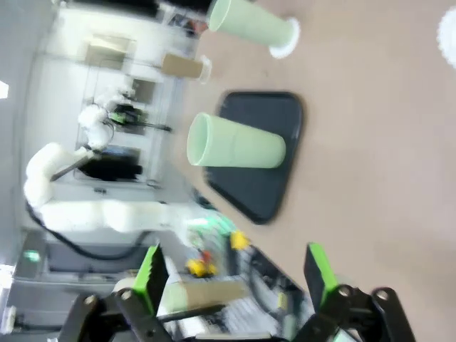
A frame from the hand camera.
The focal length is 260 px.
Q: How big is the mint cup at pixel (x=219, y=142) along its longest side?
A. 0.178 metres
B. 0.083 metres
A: A. 0.178 metres
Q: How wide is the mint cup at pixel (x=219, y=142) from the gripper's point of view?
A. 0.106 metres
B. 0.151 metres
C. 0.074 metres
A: C. 0.074 metres
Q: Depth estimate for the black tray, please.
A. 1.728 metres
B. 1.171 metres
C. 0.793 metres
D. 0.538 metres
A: D. 0.538 metres
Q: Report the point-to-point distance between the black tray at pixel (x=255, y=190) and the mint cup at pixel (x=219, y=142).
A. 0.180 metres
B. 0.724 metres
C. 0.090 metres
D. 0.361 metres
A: A. 0.180 metres
